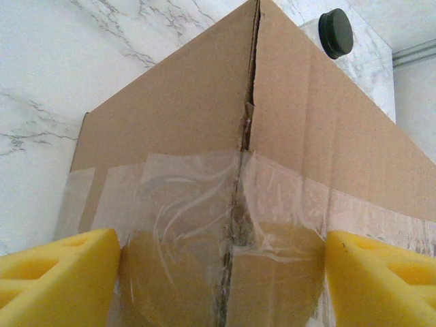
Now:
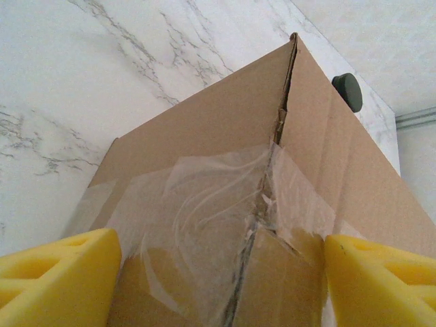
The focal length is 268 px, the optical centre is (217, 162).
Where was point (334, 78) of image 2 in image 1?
[322, 16]
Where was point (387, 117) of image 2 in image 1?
[383, 54]
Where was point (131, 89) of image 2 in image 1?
[93, 48]
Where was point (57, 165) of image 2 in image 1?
[22, 142]
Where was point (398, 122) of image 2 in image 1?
[395, 59]
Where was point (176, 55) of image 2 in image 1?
[142, 3]
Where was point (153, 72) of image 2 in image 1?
[117, 26]
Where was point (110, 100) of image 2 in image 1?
[70, 63]
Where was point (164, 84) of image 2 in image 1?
[132, 39]
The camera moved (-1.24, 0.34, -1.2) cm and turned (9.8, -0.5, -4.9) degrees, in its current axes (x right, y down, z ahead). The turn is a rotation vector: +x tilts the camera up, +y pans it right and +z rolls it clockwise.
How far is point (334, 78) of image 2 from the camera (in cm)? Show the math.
Same point in image 1: (322, 16)
Lens distortion: small
With the camera's turn undone = (322, 16) rotated by (-9.8, 0.5, 4.9) degrees = (327, 79)
Shift in x = 327 - 334 = -7 px, too small to triangulate
Depth by eye ≈ 27.3 cm
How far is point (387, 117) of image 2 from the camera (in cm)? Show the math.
Same point in image 1: (383, 54)
Lens distortion: small
With the camera's turn undone = (383, 54) rotated by (-9.8, 0.5, 4.9) degrees = (385, 118)
Shift in x = 385 - 387 = -2 px, too small to triangulate
Depth by eye ≈ 68.9 cm
